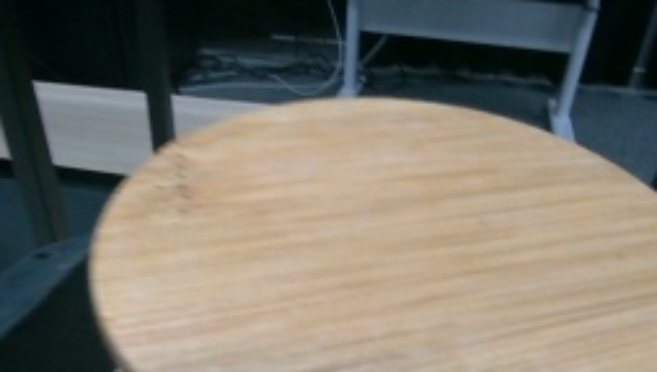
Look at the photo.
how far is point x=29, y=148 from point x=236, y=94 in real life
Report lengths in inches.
I'd say 74.9 inches.
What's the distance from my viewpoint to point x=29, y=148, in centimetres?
19.6 centimetres from the camera.
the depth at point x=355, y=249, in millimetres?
It's about 68 millimetres away.
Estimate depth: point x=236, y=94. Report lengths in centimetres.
Point x=236, y=94 sits about 205.9 centimetres away.
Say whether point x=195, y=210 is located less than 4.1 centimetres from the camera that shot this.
no
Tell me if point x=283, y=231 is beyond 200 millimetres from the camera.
no
